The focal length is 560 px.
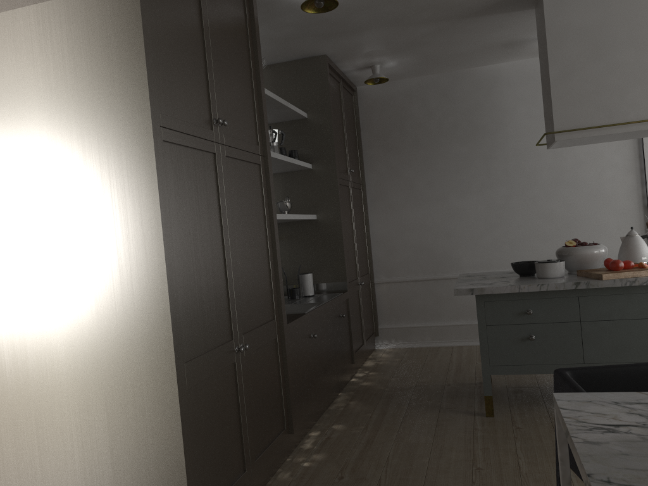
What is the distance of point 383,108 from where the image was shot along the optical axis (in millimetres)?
5011

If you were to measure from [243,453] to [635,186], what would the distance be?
3821mm

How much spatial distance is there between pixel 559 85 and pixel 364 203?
219cm

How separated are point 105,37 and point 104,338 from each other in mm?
980

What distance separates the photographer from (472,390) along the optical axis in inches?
140

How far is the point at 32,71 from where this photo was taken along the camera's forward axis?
1884mm

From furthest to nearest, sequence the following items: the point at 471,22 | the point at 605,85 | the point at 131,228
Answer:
the point at 471,22 → the point at 605,85 → the point at 131,228

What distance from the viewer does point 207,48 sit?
88.4 inches

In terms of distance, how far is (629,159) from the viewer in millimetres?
4502

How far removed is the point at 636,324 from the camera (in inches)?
112

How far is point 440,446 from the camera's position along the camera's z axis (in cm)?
273

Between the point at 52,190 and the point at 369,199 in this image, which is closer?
the point at 52,190

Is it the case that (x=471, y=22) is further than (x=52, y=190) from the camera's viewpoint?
Yes

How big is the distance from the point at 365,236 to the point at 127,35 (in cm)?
343

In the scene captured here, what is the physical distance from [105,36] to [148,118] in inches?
12.2

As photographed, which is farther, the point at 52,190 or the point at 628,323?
the point at 628,323

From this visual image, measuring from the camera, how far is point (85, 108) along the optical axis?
184cm

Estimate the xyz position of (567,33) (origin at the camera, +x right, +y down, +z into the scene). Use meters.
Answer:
(1.36, -1.17, 3.13)

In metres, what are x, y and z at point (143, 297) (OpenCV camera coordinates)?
(-0.58, 0.18, 1.80)

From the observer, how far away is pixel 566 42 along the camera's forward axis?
3137mm

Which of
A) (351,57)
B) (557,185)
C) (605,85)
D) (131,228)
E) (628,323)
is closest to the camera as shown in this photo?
(131,228)

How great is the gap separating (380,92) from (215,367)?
11.7ft

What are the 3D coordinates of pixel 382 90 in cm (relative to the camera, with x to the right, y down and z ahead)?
(52, -136, 501)
